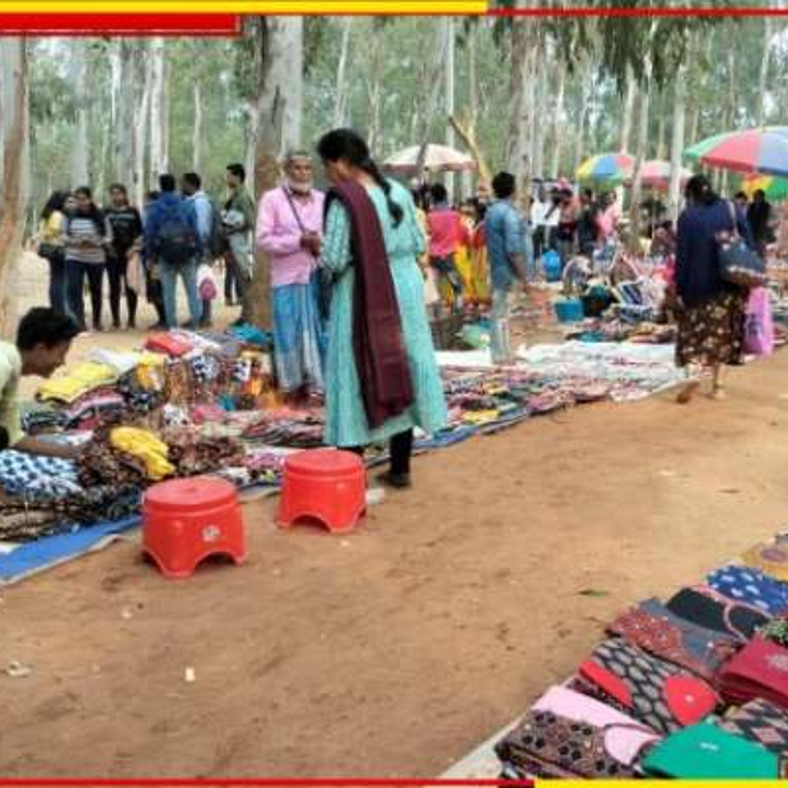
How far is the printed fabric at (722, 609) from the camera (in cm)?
365.2
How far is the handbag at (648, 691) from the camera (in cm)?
312.7
